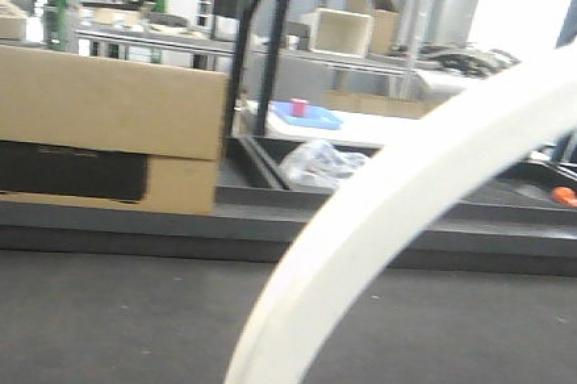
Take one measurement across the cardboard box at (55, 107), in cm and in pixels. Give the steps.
Actual size ≈ 21.1 cm
Edges: (46, 202), (61, 52)
Size in the image = √((61 - 46)² + (202 - 52)²) = 151 px
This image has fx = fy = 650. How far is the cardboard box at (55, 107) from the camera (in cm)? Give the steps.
Distance from the camera = focal length × actual size / size in the image = 650 × 21.1 / 151 = 90.8 cm
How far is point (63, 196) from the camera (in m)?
0.972
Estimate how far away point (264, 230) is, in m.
1.031
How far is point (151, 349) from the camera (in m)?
0.790
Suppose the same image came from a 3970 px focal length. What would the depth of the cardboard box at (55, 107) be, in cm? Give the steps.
Distance from the camera = focal length × actual size / size in the image = 3970 × 21.1 / 151 = 554.7 cm
